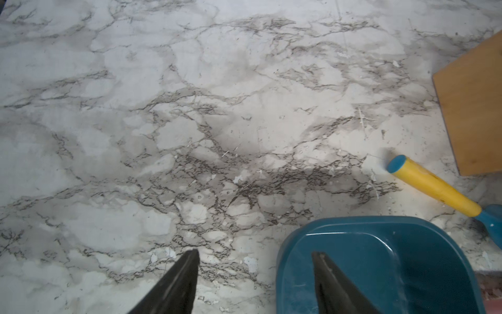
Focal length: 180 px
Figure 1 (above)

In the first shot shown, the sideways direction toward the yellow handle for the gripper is right.
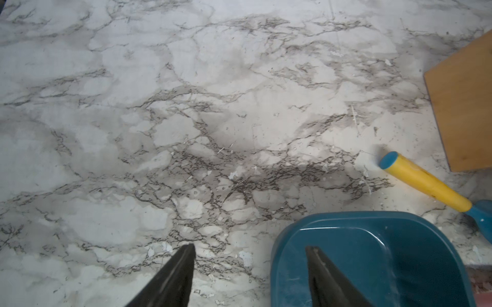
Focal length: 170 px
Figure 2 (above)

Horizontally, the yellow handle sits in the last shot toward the right.
